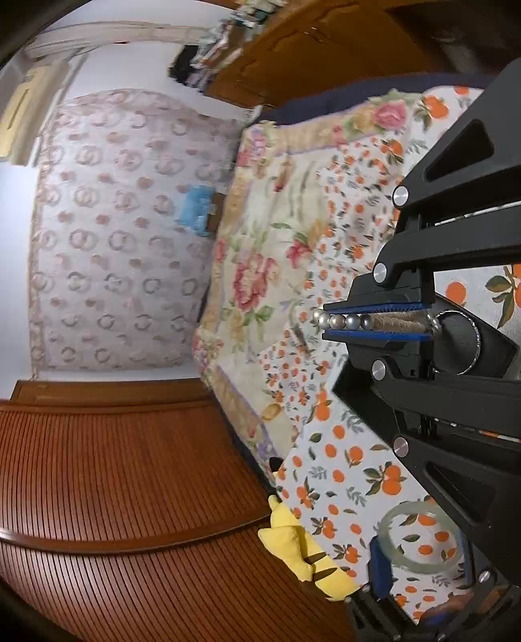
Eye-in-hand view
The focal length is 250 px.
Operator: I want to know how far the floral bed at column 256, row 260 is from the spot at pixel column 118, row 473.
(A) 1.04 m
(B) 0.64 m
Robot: A
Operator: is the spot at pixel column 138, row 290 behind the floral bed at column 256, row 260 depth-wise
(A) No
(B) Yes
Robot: B
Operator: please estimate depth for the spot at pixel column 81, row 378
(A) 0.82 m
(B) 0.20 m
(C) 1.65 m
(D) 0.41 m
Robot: C
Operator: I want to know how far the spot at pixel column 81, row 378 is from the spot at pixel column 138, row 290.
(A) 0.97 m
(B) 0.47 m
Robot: A
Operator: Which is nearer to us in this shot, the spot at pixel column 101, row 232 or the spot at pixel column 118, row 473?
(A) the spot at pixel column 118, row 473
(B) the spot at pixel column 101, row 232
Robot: A
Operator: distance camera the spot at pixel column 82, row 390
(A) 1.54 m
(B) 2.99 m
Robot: A
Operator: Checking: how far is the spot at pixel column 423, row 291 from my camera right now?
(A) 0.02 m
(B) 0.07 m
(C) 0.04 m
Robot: B
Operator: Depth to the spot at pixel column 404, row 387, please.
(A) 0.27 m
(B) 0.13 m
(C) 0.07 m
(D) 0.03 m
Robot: C
